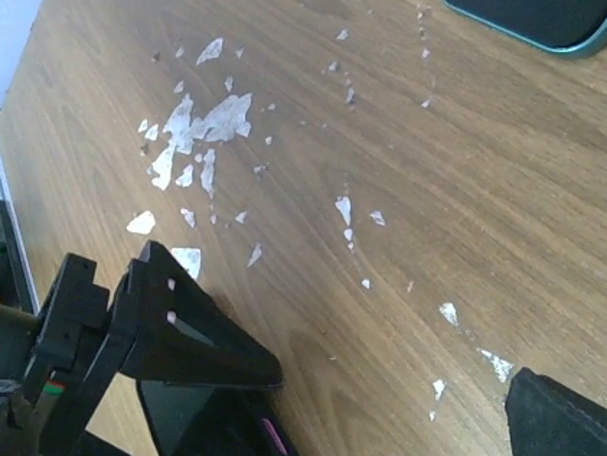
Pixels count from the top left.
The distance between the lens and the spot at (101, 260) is 0.403 metres.
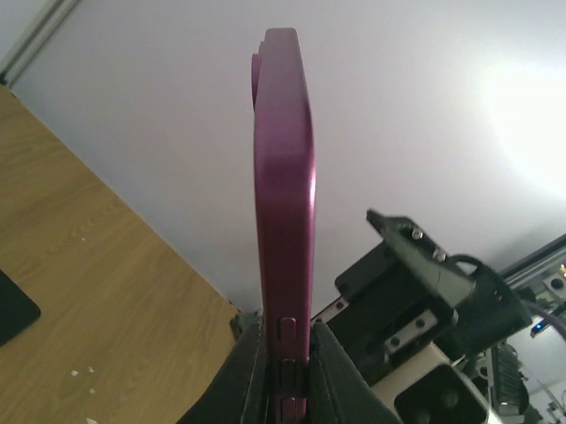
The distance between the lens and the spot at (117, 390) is 0.486 metres.
